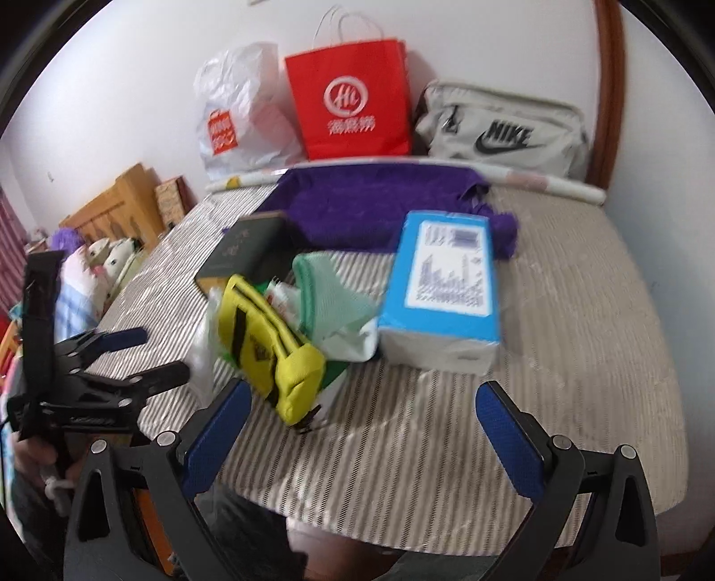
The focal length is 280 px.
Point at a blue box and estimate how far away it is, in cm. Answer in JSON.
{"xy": [440, 309], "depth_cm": 19.5}
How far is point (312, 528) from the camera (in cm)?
17.6
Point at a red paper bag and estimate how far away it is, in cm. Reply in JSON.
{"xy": [351, 91], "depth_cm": 41.5}
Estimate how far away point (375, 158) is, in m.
0.462
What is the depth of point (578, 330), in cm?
22.7
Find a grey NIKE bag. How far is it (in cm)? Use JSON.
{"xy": [465, 122], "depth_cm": 40.2}
